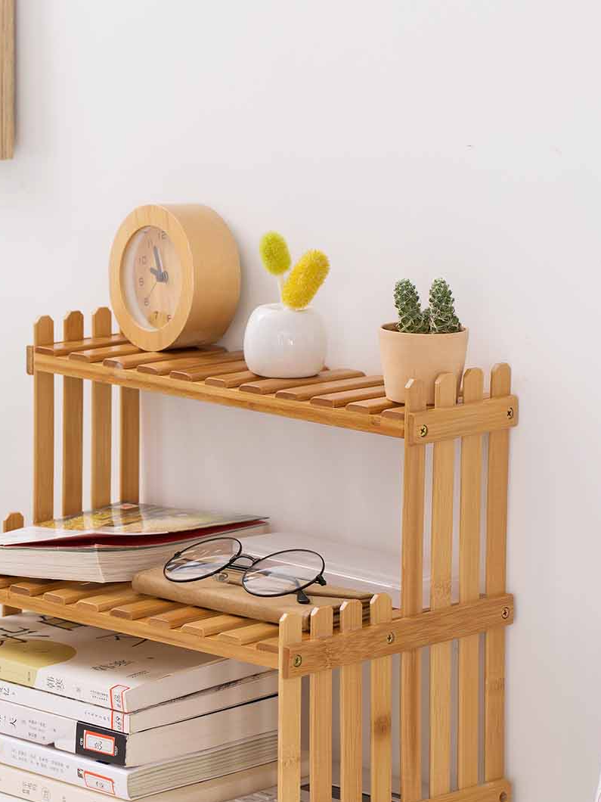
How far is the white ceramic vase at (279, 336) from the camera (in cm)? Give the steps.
Edges: (243, 340), (326, 340)
True size ≈ 7.0 cm
Size in the image = 326 − 243 = 83 px
Focal length ≈ 3840 px
Depth = focal length × true size ÷ size in the image = 3840 × 7.0 ÷ 83 = 323.9 cm
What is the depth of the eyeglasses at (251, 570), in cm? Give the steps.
Edges: (172, 556), (325, 581)
True size ≈ 13.0 cm
Size in the image = √((325 − 172)² + (581 − 556)²) = 155 px
Depth = focal length × true size ÷ size in the image = 3840 × 13.0 ÷ 155 = 322.1 cm
